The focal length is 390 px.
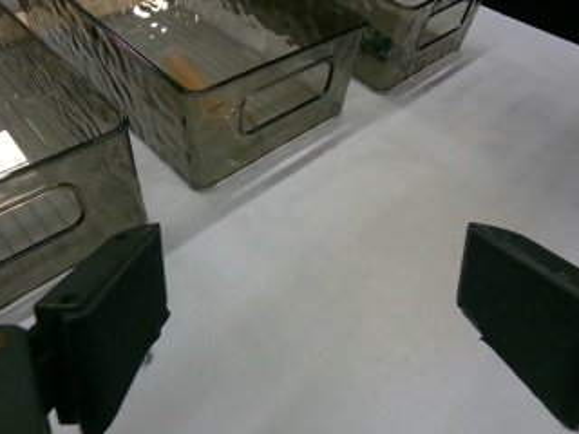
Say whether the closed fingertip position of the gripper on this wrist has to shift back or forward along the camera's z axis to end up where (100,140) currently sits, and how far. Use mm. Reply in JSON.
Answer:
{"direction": "forward", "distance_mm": 60}

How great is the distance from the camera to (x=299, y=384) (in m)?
0.190

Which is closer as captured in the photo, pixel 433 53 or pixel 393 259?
pixel 393 259

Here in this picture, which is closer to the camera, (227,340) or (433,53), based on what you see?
(227,340)

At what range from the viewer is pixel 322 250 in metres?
0.241

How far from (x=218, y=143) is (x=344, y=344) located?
5.36 inches

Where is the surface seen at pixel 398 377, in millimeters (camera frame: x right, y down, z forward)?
(55, 81, 198)

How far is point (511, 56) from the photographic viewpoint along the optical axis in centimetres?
43.0

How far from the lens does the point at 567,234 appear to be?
272 mm

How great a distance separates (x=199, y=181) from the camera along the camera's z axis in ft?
0.827

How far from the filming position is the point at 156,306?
87mm

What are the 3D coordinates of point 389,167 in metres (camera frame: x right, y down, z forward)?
(0.075, -0.037, 0.295)

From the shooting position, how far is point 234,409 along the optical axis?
18.0cm

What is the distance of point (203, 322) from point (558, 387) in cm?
16.5

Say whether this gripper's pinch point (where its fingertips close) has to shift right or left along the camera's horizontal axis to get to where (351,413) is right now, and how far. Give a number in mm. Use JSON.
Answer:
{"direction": "right", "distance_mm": 22}

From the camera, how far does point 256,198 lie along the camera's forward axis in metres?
0.262

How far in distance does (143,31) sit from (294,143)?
0.675 ft

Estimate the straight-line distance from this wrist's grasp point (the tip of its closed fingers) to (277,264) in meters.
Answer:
0.120

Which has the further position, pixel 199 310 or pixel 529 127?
pixel 529 127

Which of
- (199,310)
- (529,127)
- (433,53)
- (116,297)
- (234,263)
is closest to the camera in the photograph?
(116,297)

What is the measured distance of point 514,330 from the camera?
0.258 feet

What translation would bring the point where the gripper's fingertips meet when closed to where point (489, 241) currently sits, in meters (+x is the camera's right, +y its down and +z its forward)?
(0.035, -0.002, -0.029)

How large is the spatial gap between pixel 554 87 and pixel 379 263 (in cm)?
31.0

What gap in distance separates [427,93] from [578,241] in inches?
6.95

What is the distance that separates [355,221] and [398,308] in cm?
6.4

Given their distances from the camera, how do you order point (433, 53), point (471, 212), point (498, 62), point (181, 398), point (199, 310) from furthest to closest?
1. point (498, 62)
2. point (433, 53)
3. point (471, 212)
4. point (199, 310)
5. point (181, 398)

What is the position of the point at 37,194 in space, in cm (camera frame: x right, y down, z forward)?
(-10.9, -1.0, 16.6)
